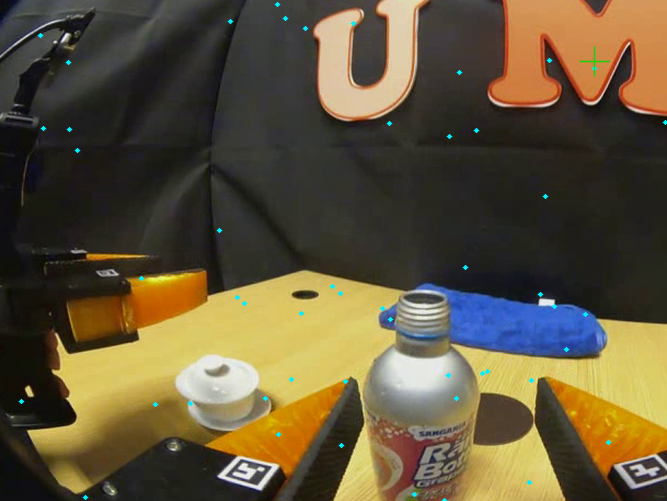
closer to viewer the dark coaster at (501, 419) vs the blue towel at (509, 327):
the dark coaster
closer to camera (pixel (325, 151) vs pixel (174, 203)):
pixel (325, 151)
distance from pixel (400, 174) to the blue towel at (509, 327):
13.1 inches
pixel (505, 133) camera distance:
16.9 inches
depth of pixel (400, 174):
22.6 inches
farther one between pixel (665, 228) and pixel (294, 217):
pixel (294, 217)
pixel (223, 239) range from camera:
35.6 inches
